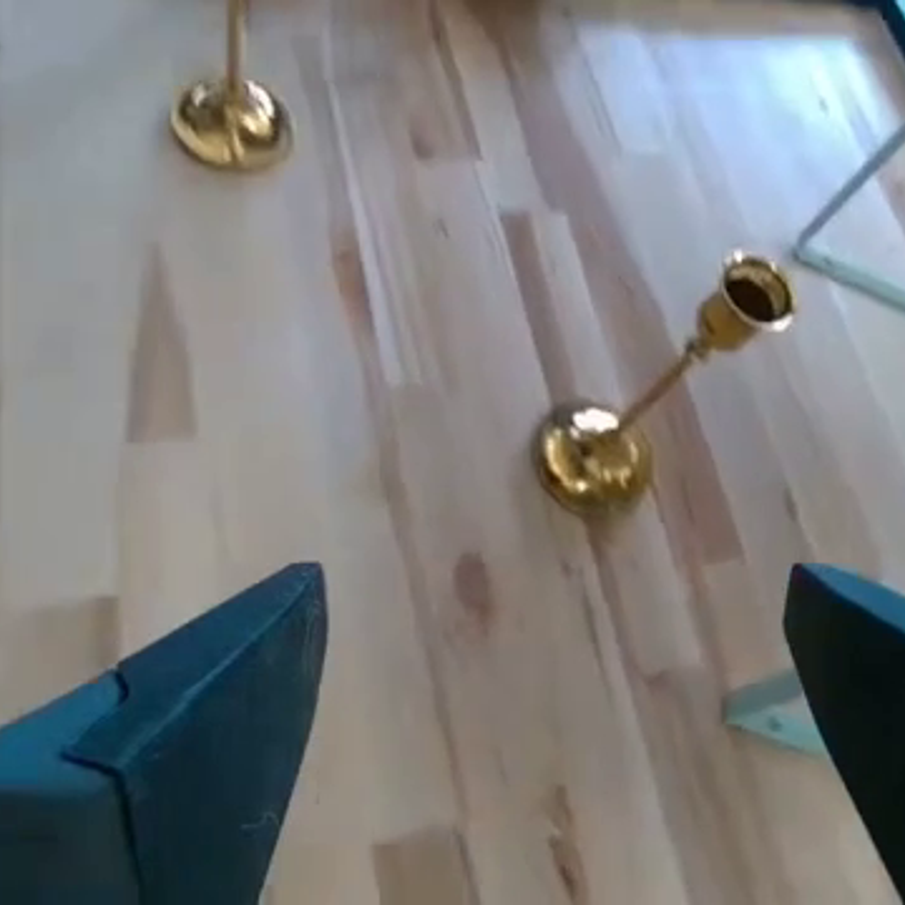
Q1. For alignment with the tall gold holder at x=232, y=116, would you move the gripper left or right?
A1. left

Q2. Looking down the gripper's axis, how far ahead of the tips is the tall gold holder at x=232, y=116 (mm)?
A2. approximately 390 mm

